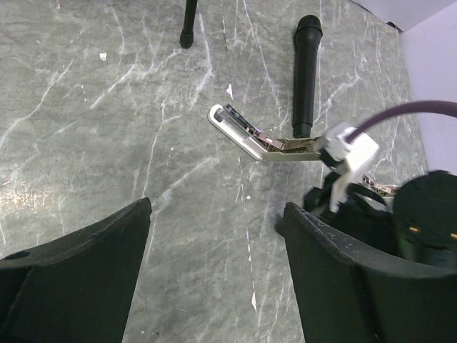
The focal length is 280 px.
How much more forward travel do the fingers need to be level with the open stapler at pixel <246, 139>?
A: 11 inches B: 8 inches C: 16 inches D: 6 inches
B
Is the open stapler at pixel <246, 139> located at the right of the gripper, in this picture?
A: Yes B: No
A
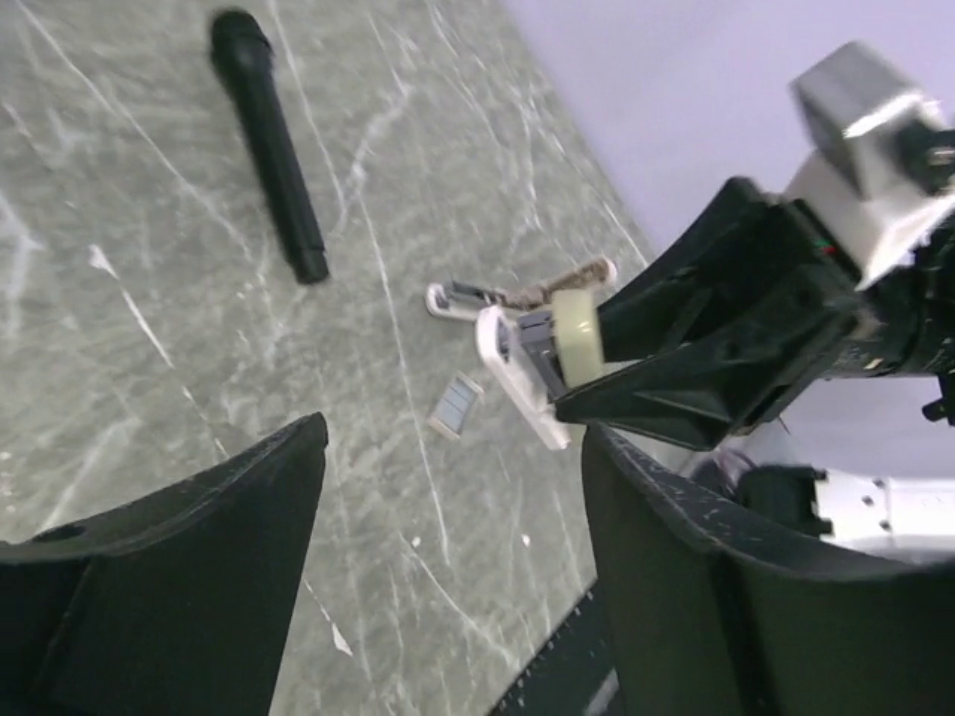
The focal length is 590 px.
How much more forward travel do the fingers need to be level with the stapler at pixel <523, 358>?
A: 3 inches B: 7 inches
A
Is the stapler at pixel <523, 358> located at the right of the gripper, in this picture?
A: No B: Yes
B
